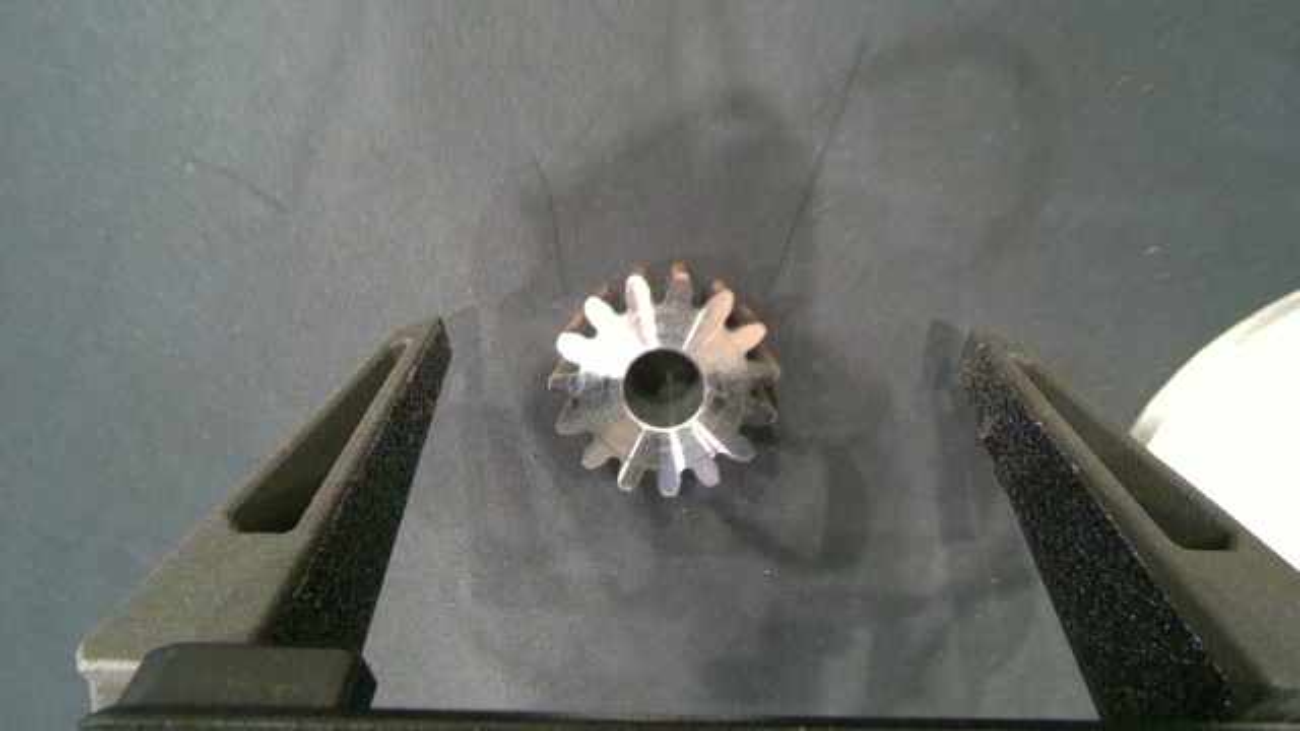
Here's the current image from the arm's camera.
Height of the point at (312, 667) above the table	90 mm.
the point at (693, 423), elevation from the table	25 mm.
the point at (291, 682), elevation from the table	92 mm.
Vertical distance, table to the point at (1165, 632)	78 mm.
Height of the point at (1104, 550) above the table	67 mm.
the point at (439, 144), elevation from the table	0 mm.
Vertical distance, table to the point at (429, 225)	0 mm.
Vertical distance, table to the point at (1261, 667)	86 mm.
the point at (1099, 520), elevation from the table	65 mm.
